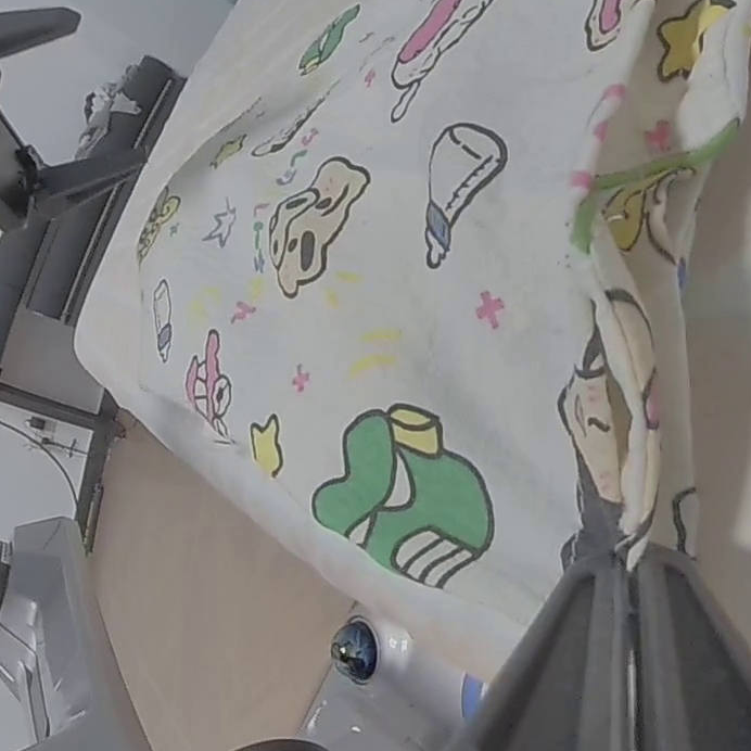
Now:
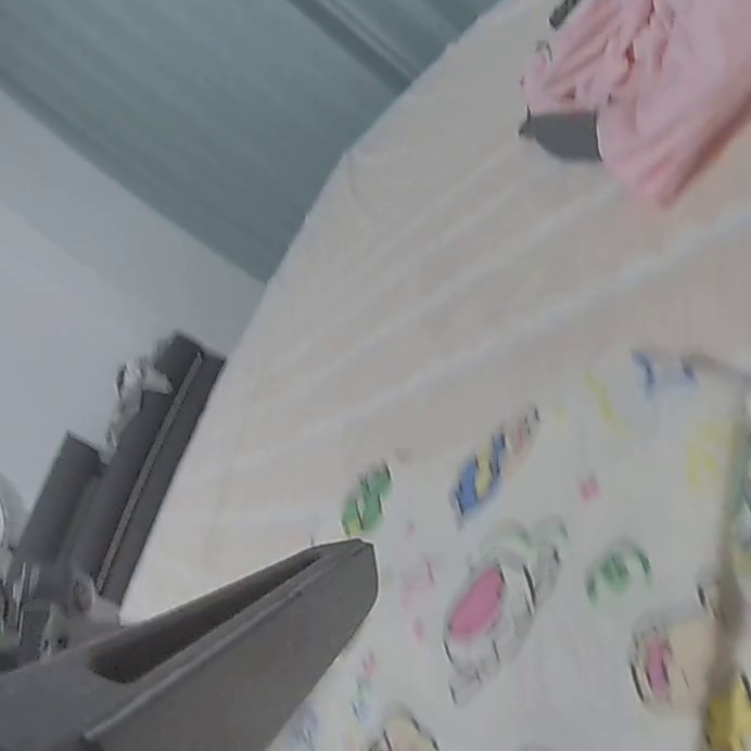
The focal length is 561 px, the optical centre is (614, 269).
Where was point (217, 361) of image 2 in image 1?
[183, 81]
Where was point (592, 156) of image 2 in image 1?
out of view
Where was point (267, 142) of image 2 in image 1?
out of view
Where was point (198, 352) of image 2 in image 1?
[168, 76]
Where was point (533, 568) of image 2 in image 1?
out of view
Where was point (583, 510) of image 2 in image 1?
out of view
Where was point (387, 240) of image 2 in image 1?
out of view
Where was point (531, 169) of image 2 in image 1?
out of view
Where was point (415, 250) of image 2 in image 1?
out of view
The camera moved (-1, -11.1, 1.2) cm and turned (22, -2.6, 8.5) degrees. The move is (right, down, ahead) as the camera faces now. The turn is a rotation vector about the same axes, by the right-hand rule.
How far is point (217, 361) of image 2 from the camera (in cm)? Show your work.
Match in image 1: (183, 81)
Lens distortion: too large to triangulate
Depth by eye ~ 225.6 cm
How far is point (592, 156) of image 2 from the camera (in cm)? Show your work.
Match in image 1: out of view, so can't triangulate
Depth by eye ~ 37.2 cm
